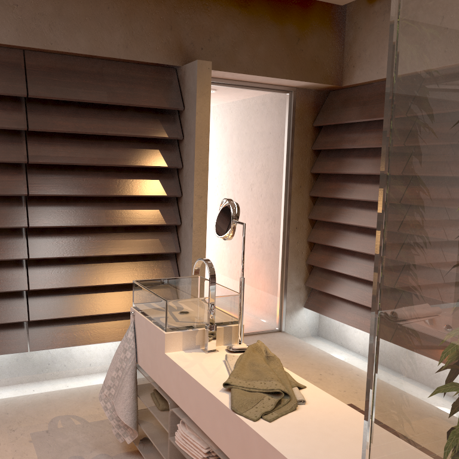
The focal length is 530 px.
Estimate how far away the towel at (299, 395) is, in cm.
180.5
